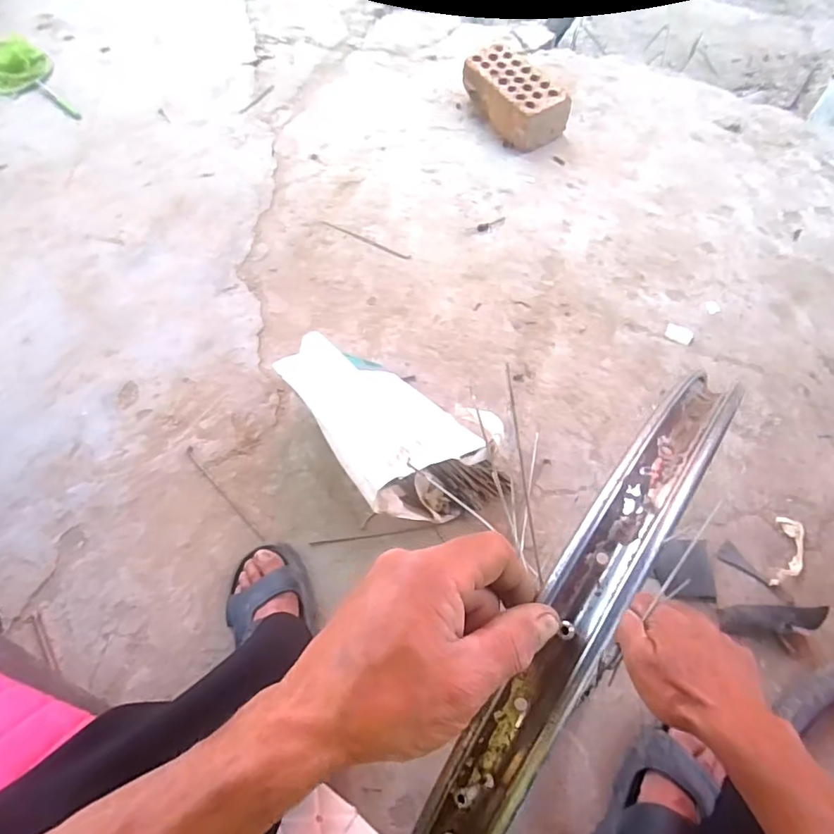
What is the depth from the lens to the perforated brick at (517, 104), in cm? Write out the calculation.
Opposite edges: (465, 58), (560, 136)
Physical size across the view ≈ 25.1 cm
Size in the image = √((560 - 465)² + (136 - 58)²) = 123 px
Focal length ≈ 540 px
Depth = focal length · physical size / size in the image = 540 · 25.1 / 123 = 110.2 cm
